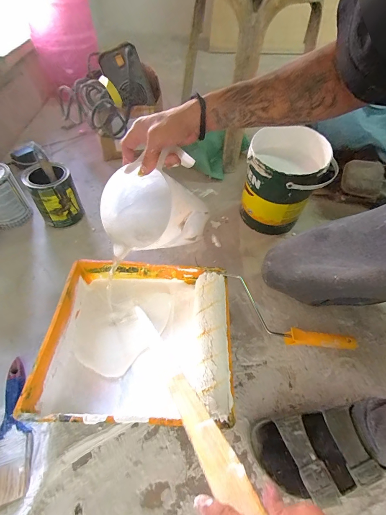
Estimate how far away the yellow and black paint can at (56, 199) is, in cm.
65.0
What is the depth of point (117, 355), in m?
0.426
